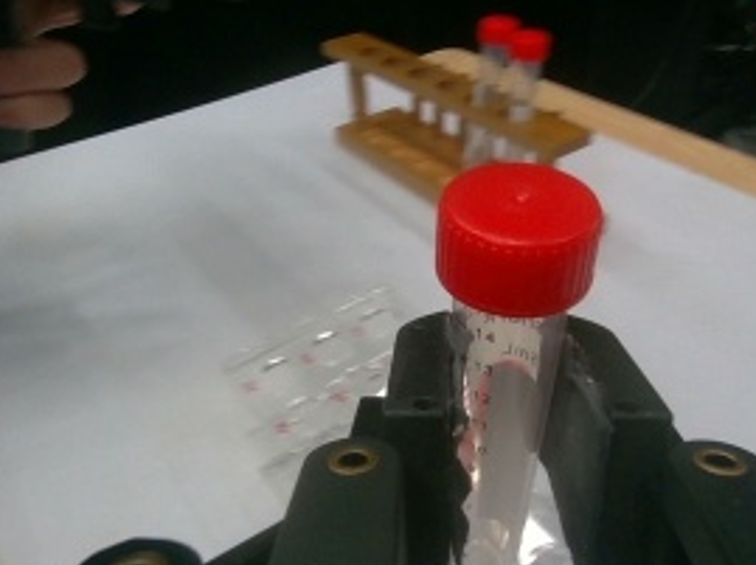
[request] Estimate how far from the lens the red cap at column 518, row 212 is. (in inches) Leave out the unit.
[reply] 2.5
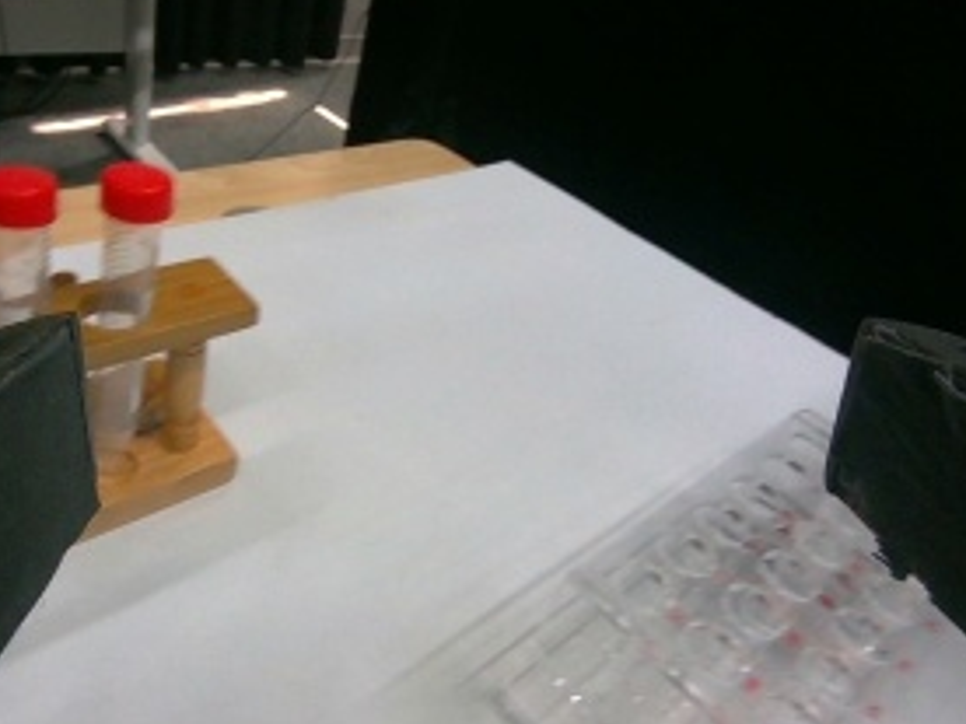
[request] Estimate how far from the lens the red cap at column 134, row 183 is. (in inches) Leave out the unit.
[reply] 8.6
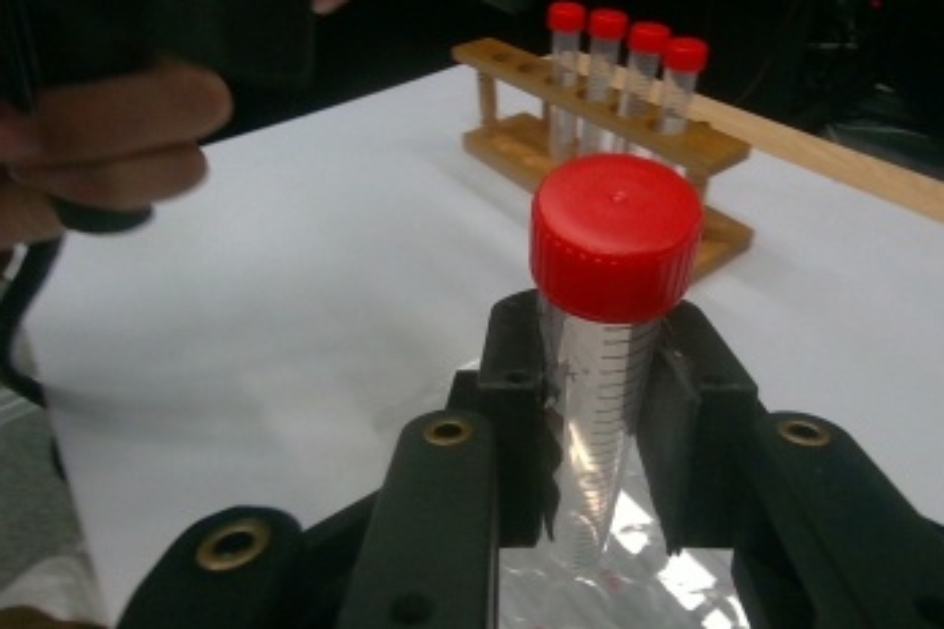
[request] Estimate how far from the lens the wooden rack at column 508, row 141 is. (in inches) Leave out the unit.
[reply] 18.8
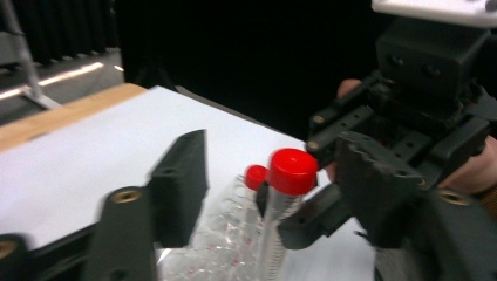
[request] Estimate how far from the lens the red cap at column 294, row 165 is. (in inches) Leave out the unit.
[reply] 4.3
